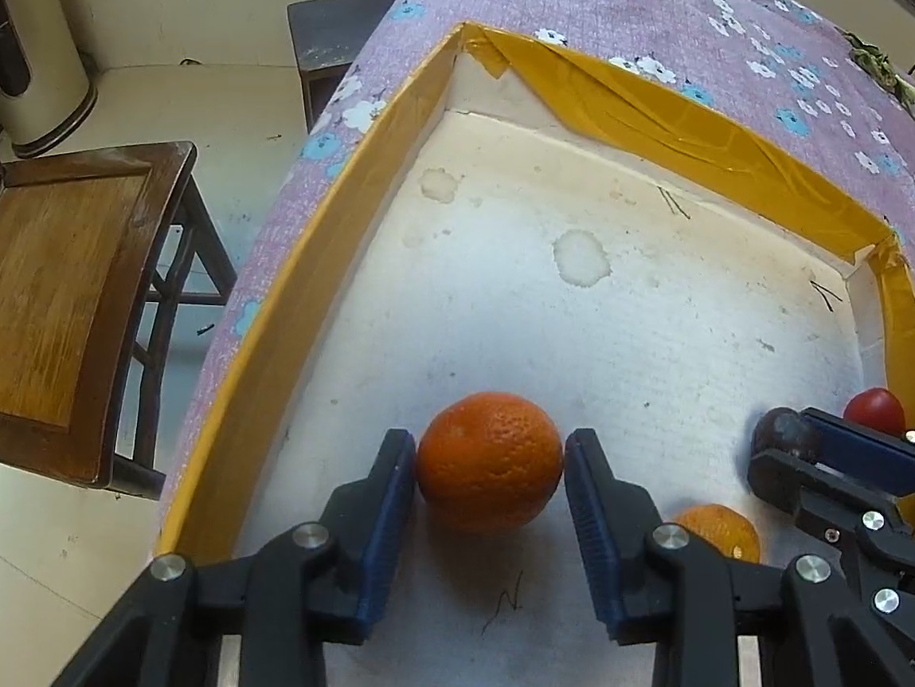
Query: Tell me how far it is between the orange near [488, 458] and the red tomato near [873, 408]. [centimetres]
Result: approximately 15.8 centimeters
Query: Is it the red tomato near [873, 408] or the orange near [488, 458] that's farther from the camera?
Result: the red tomato
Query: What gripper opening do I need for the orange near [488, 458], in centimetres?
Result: approximately 3.4 centimeters
